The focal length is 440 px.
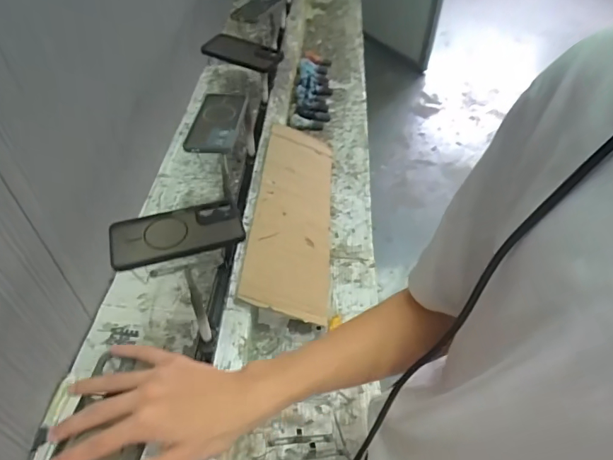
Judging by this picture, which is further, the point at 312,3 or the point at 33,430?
the point at 312,3

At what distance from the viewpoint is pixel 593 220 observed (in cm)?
22.7

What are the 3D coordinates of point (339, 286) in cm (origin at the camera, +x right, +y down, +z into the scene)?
(6.8, 11.8, 92.8)

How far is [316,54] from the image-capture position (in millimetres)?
1600

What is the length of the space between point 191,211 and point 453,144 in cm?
231.7

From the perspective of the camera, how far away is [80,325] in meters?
0.740

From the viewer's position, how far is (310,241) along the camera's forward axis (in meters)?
0.970

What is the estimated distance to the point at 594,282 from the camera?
22.0 cm

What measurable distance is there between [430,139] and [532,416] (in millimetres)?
2531

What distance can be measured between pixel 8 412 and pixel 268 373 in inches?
16.16

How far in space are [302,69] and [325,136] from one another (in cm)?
29.8

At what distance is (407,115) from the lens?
8.757ft

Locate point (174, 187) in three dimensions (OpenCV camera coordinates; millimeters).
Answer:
(-315, -101, 1040)

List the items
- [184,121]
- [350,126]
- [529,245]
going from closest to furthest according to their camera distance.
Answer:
[529,245], [184,121], [350,126]

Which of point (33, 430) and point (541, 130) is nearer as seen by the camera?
point (541, 130)

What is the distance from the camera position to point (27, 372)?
0.598 m

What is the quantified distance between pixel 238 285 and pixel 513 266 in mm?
587

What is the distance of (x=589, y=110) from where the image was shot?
0.244 meters

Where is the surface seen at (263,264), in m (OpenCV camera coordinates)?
(-0.085, 0.067, 0.857)

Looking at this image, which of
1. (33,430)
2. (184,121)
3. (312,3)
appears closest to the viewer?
(33,430)

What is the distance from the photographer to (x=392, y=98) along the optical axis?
260.6 cm

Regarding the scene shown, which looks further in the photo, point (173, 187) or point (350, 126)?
point (350, 126)
